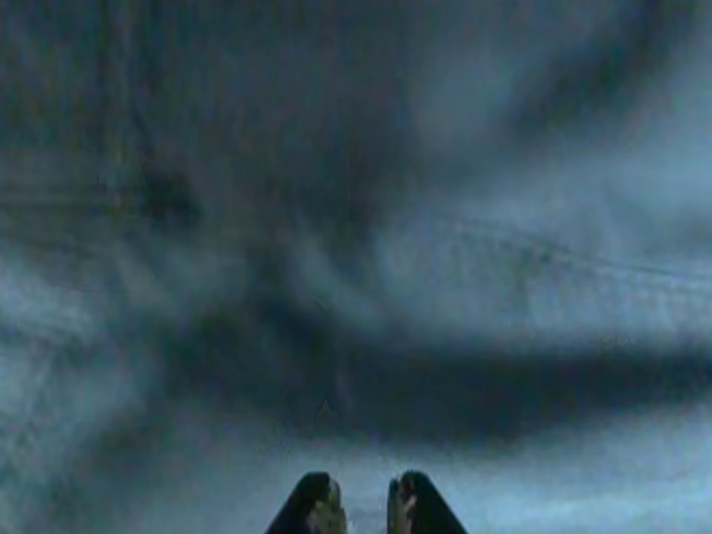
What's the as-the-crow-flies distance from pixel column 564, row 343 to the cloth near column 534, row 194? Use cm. 3.1 cm
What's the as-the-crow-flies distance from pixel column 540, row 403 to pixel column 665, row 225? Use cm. 4.2 cm
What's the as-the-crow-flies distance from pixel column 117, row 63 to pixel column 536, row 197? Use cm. 7.1 cm
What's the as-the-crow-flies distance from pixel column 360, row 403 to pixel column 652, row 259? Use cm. 6.1 cm
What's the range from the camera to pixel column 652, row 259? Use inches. 5.0 in
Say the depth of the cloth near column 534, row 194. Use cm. 12.0 cm
